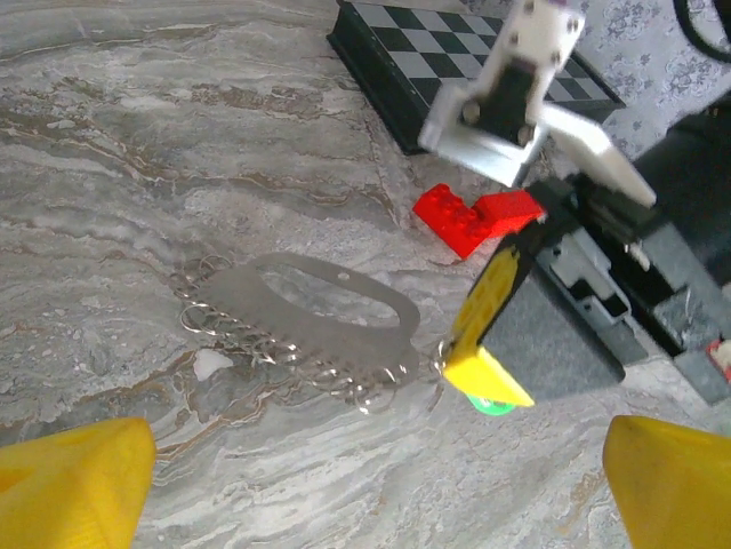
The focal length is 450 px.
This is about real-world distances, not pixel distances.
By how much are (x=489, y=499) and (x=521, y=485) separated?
2.8 centimetres

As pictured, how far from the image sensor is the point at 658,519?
77 millimetres

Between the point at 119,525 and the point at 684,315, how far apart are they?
6.03 inches

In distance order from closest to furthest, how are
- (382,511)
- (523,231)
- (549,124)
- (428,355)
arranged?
(549,124)
(523,231)
(382,511)
(428,355)

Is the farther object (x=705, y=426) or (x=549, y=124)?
(x=705, y=426)

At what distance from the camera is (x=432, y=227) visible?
38.7 centimetres

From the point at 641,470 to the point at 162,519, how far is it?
21.7 centimetres

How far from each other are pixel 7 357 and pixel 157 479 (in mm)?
99

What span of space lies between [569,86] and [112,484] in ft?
2.043

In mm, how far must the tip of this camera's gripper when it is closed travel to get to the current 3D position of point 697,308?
105

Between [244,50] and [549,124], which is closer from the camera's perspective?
[549,124]

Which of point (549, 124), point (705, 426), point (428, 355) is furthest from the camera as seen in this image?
point (705, 426)

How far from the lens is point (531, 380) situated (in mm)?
174

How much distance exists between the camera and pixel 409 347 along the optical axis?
0.311m

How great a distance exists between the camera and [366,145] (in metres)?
0.415

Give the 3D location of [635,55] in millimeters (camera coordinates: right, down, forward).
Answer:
(365, -303, 612)

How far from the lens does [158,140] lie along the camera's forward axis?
0.332m

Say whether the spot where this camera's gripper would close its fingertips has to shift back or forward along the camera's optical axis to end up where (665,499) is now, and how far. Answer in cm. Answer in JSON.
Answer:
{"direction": "back", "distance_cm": 1.8}

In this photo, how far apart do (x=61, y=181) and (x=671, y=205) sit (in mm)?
333

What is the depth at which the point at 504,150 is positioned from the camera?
0.148 metres

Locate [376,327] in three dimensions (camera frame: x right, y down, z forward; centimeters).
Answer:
(0.4, 3.7, 31.6)

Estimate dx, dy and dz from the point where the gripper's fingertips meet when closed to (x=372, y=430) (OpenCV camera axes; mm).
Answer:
(0, 61, 184)

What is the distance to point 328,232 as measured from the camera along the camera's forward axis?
345 mm

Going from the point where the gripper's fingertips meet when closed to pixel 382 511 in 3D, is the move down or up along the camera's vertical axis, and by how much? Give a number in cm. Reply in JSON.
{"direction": "down", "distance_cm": 9.9}

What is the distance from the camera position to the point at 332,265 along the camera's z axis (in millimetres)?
330

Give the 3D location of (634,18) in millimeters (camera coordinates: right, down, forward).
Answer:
(355, -345, 597)

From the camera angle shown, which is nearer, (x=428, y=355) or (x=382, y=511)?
(x=382, y=511)
